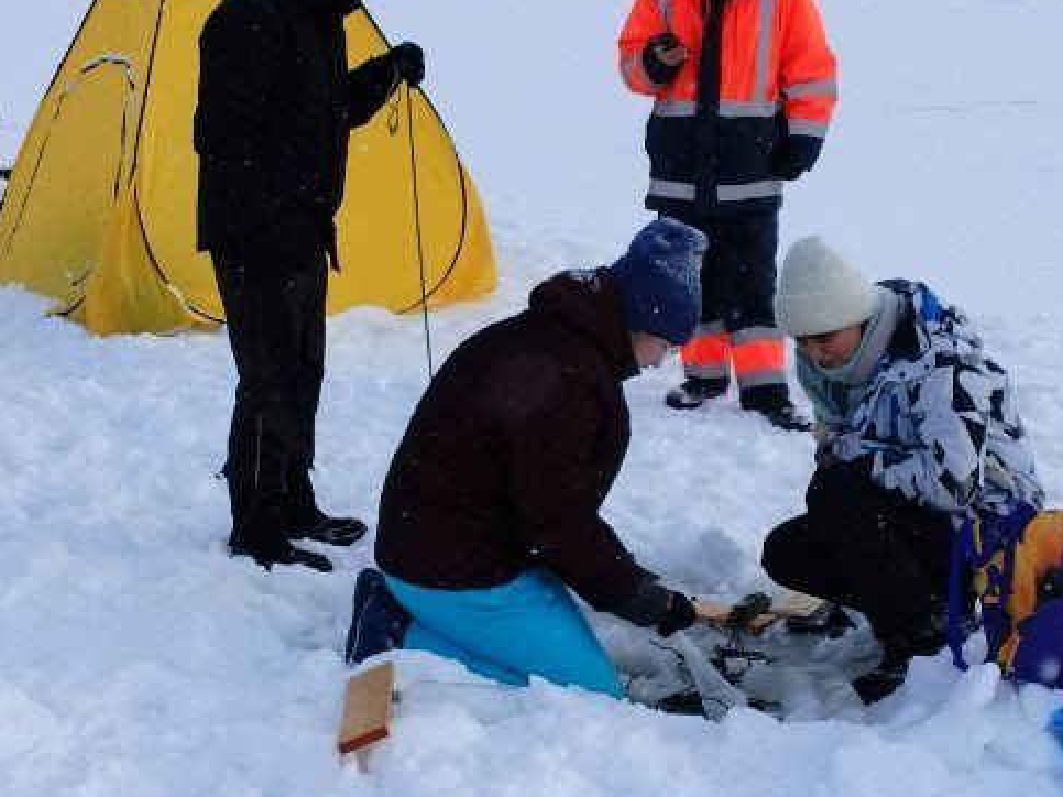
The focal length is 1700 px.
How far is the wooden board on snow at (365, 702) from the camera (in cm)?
318.6
